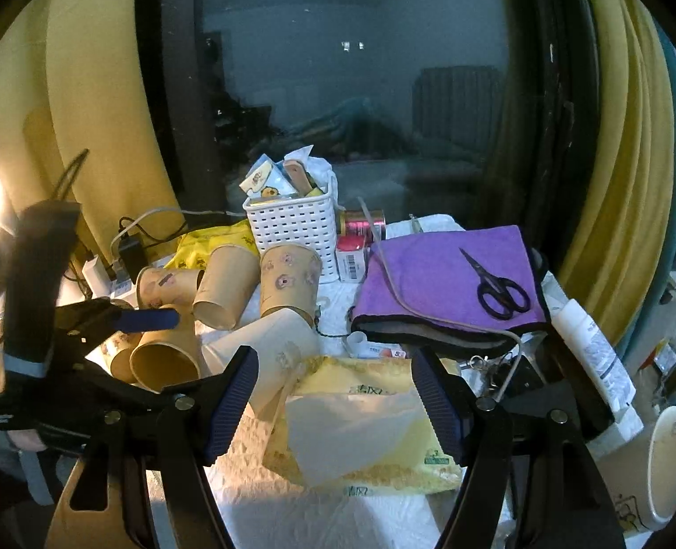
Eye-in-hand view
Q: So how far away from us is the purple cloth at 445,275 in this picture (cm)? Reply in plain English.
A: The depth of the purple cloth at 445,275 is 27.7 centimeters.
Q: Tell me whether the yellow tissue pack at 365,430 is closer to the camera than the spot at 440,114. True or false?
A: True.
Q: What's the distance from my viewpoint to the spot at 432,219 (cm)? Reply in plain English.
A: From the lens, the spot at 432,219 is about 44.9 centimeters away.
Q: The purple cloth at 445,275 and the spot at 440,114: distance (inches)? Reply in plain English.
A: Measured point to point, the purple cloth at 445,275 and the spot at 440,114 are 16.4 inches apart.
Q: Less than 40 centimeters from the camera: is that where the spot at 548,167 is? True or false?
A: False.
